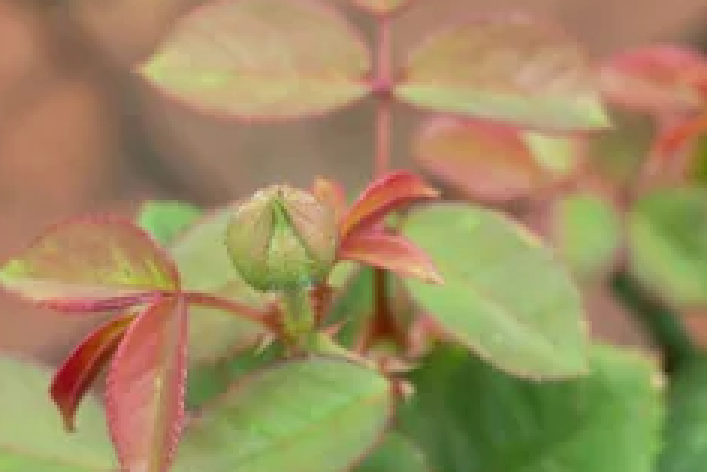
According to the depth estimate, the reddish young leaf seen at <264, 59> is 36 cm from the camera.
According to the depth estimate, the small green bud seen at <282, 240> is 32 cm from the camera.
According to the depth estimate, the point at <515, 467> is 39 cm from the camera.
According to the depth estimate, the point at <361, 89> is 37 cm from the camera.
